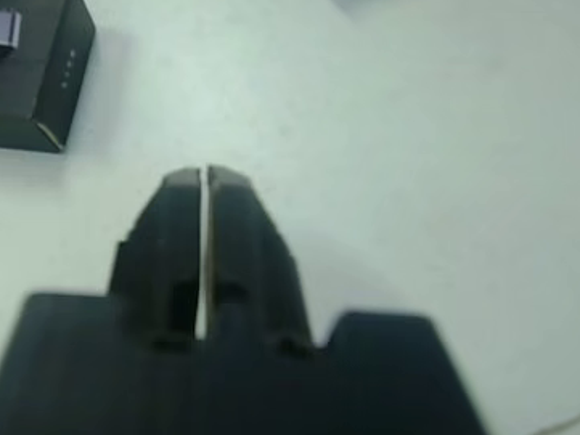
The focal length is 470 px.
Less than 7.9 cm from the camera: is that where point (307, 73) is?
No.
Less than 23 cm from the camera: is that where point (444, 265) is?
Yes.
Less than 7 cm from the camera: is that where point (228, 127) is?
No.
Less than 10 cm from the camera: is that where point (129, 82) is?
No.
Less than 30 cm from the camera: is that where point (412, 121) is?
Yes.
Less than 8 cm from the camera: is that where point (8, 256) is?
No.
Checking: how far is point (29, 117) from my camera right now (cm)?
Somewhere near 13.3 cm.
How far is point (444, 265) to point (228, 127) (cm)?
Around 8.0 cm, point to point.
